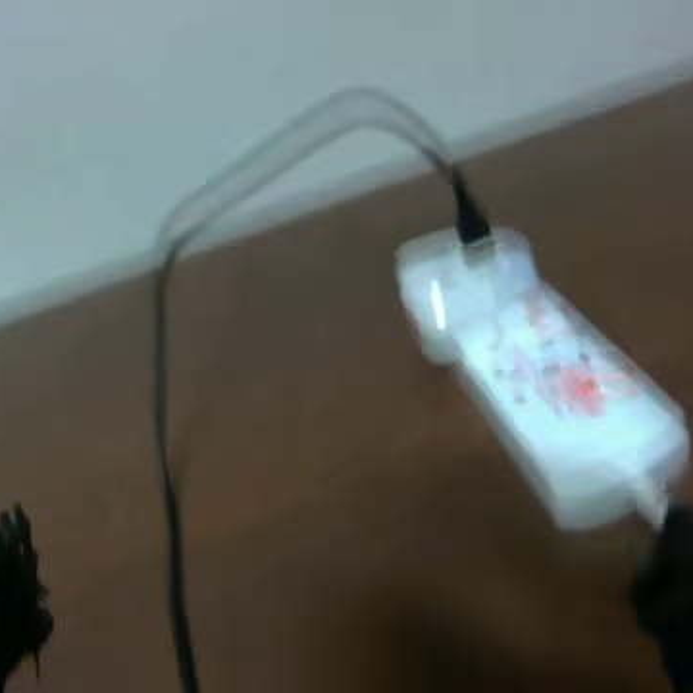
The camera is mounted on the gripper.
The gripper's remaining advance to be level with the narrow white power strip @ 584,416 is 6.4 in.
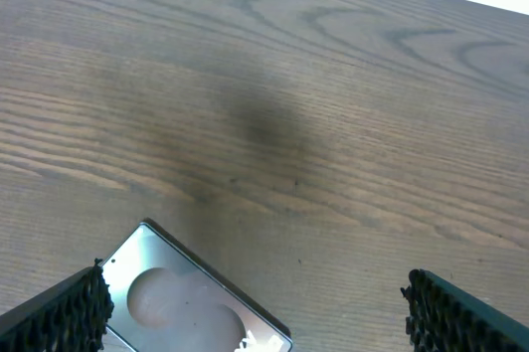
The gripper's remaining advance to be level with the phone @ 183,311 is 4.4 in.
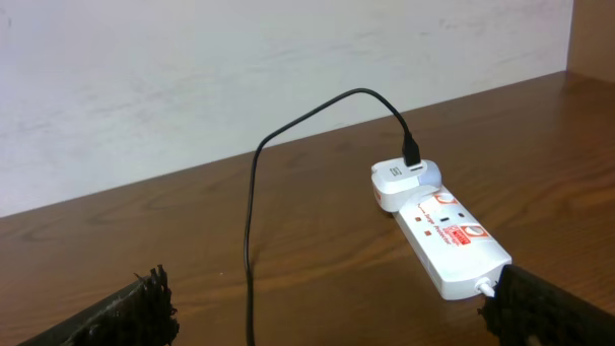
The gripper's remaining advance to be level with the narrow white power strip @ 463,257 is 6.0 in.
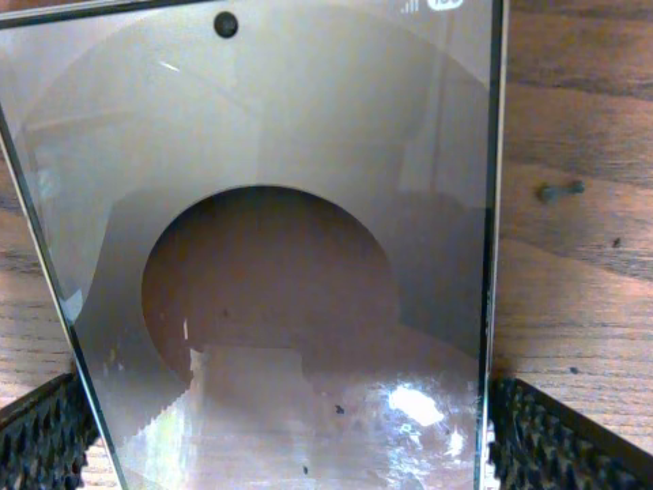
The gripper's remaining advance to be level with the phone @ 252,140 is 0.3 in.
